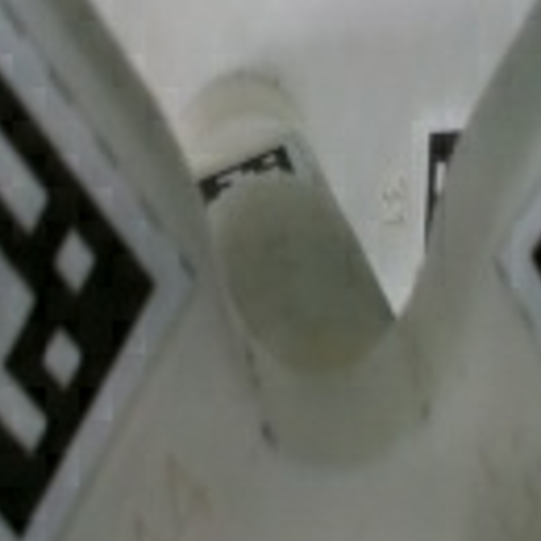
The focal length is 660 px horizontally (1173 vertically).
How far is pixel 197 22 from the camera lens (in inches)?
6.49

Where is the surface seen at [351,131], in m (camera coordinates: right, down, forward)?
(0.022, -0.021, 0.177)

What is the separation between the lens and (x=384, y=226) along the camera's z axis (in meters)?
0.18

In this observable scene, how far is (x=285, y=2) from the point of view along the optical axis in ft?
0.55

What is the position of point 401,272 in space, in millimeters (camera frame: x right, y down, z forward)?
(38, 0, 188)

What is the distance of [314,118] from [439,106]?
1.39 inches

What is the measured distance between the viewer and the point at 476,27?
177 mm

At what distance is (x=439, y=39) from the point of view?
0.578ft

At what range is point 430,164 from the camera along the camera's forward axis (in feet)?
0.60

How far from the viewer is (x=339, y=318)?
0.09 metres

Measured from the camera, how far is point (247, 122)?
0.15 metres

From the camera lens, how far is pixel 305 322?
90 millimetres

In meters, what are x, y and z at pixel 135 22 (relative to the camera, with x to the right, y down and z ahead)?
(-0.033, -0.034, 0.163)
